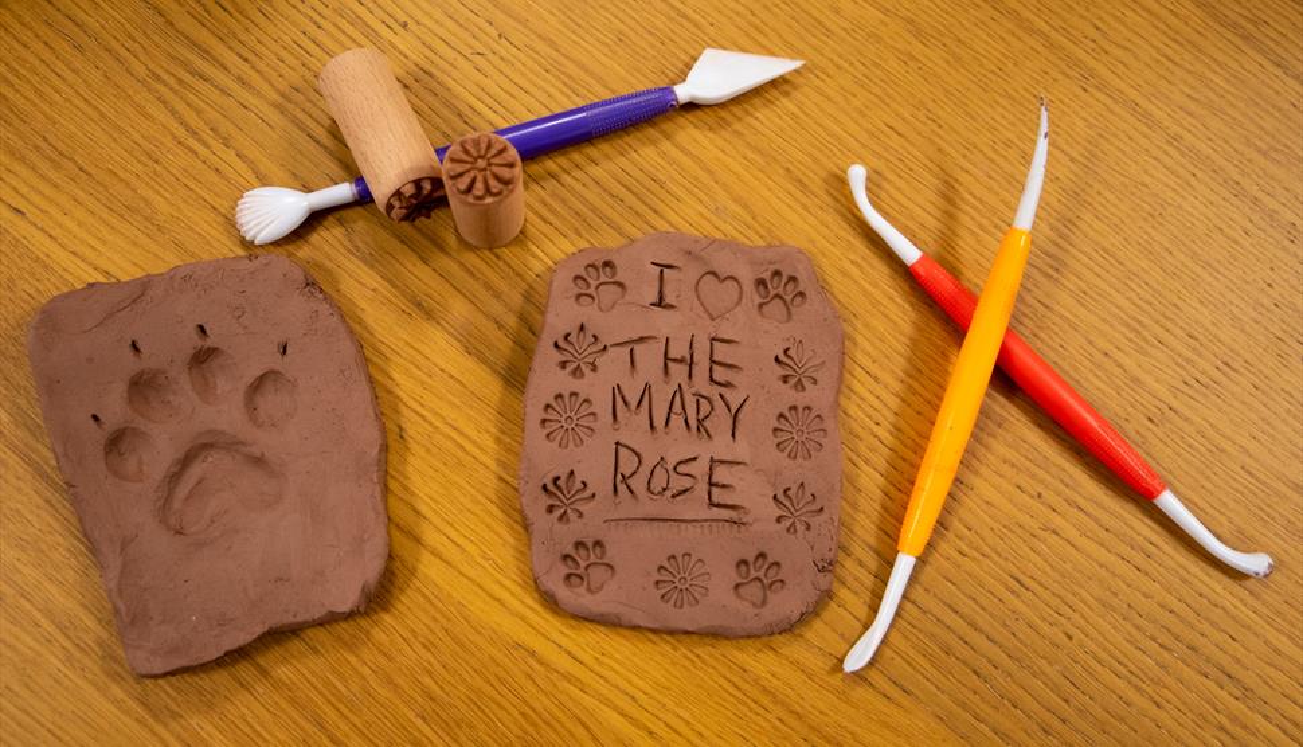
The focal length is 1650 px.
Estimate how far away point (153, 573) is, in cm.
40.8
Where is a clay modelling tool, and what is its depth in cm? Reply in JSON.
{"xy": [959, 399], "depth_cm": 42.4}
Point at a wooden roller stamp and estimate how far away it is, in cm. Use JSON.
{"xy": [382, 133], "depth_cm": 42.6}
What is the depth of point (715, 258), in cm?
43.7
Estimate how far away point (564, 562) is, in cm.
41.6
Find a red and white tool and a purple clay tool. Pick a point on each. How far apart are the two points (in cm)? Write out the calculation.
Red and white tool: at (1052, 390), depth ≈ 43.0 cm
Purple clay tool: at (533, 135), depth ≈ 44.0 cm
Difference across the image ≈ 15.2 cm
Depth difference = 44.0 - 43.0 = 1.0 cm
Straight-line distance = sqrt(difference across the image^2 + depth difference^2) = sqrt(15.2^2 + 1.0^2) = 15.2 cm
